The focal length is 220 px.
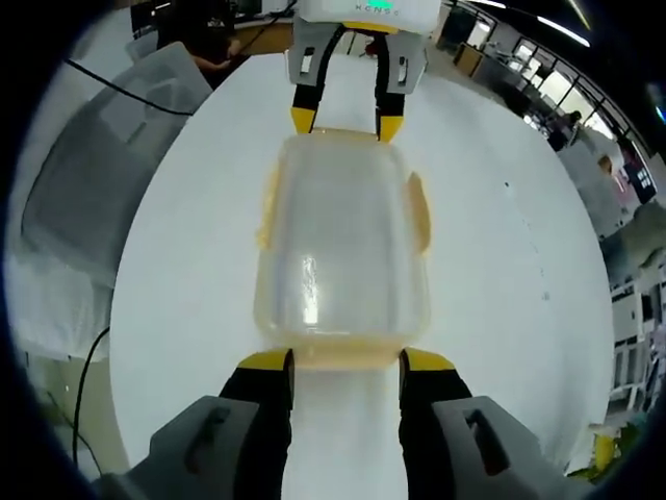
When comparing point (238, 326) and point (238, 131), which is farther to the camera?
point (238, 131)

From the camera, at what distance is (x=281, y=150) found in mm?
254

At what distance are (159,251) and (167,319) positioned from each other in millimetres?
77

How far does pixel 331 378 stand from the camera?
0.166 metres

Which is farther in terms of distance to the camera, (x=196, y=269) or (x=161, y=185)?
(x=161, y=185)

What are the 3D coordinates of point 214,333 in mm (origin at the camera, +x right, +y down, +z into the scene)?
(-114, 72, 165)

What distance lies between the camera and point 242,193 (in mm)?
225

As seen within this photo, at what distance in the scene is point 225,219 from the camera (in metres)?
0.210

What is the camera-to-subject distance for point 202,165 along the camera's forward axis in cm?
23.5

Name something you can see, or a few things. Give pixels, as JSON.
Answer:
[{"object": "container", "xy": [342, 245]}, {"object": "grey bulk", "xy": [83, 177]}]

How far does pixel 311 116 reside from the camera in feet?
0.515

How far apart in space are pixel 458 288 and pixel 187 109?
54.3 centimetres

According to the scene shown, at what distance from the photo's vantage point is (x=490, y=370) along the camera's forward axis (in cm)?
18.0

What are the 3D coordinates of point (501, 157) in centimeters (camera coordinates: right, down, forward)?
(33.7, -20.2, 34.4)

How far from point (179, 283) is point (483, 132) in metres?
0.610

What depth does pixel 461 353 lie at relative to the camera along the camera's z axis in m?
0.186

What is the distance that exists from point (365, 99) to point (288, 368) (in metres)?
0.428

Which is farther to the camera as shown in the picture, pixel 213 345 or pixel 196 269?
pixel 196 269
